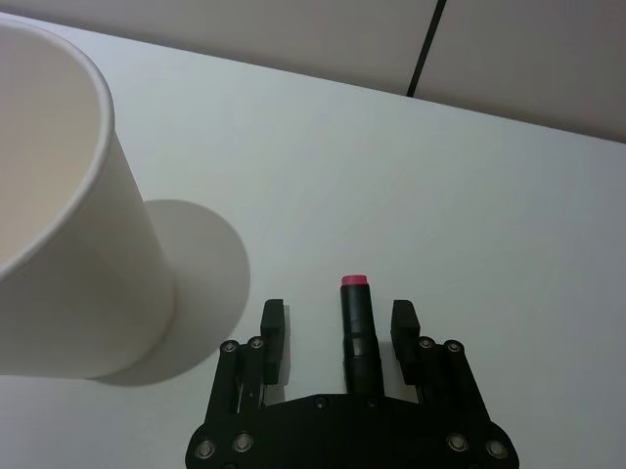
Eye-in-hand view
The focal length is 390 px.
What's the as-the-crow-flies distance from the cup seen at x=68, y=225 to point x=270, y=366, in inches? 3.5 inches
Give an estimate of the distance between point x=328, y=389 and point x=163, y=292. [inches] 3.1 inches
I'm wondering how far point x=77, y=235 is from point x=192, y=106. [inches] 6.7 inches
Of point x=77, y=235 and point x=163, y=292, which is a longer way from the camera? Point x=163, y=292
